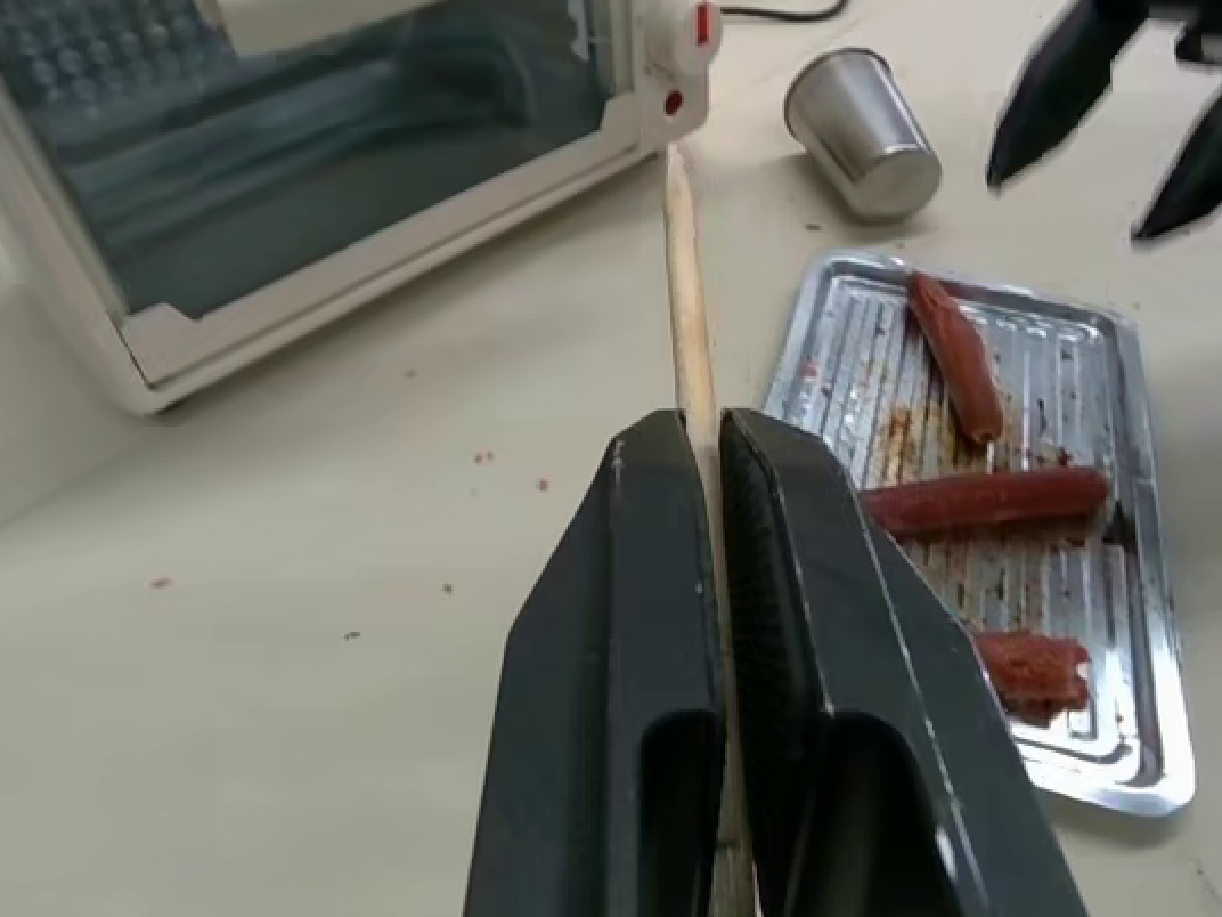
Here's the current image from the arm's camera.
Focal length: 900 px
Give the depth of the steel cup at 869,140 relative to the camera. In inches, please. About 16.7 inches from the camera.
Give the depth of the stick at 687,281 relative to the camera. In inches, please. About 5.4 inches from the camera.
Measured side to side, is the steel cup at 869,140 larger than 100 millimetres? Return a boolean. False
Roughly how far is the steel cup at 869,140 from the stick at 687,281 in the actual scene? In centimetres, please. Best guess: 32.4 centimetres.
